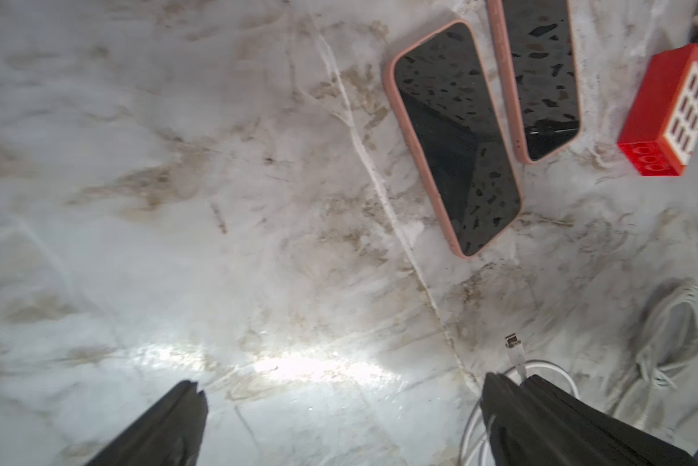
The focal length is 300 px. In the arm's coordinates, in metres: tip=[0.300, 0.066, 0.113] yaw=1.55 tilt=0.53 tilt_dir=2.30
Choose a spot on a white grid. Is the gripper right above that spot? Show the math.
White grid: pixel (695, 98)
Going straight down, the gripper lands at: (278, 289)
Offset right in the picture ≈ 0.395 m
Offset up in the picture ≈ 0.136 m
Picture right, in the arm's axes = (cos(yaw), sin(yaw)) = (cos(1.55), sin(1.55)) = (0.021, 1.000)
Picture up, in the arm's axes = (-sin(yaw), cos(yaw)) = (-1.000, 0.021)
Move = offset right × picture right + offset up × picture up = 0.395 × (0.021, 1.000) + 0.136 × (-1.000, 0.021) = (-0.128, 0.398) m
New position = tip + move = (0.300, 0.066) + (-0.128, 0.398) = (0.172, 0.464) m
Distance to move = √((-0.128)² + 0.398²) = 0.418 m
Lined up (within 0.02 m)? 0.418 ≥ 0.02, so no
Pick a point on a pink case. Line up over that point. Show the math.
Pink case: pixel (389, 81)
Going straight down, the gripper lands at: (278, 289)
Offset right in the picture ≈ 0.071 m
Offset up in the picture ≈ 0.120 m
Picture right, in the arm's axes = (cos(yaw), sin(yaw)) = (cos(1.55), sin(1.55)) = (0.021, 1.000)
Picture up, in the arm's axes = (-sin(yaw), cos(yaw)) = (-1.000, 0.021)
Move = offset right × picture right + offset up × picture up = 0.071 × (0.021, 1.000) + 0.120 × (-1.000, 0.021) = (-0.119, 0.074) m
New position = tip + move = (0.300, 0.066) + (-0.119, 0.074) = (0.181, 0.140) m
Distance to move = √((-0.119)² + 0.074²) = 0.140 m
Lined up already (within 0.02 m)? 0.140 ≥ 0.02, so no
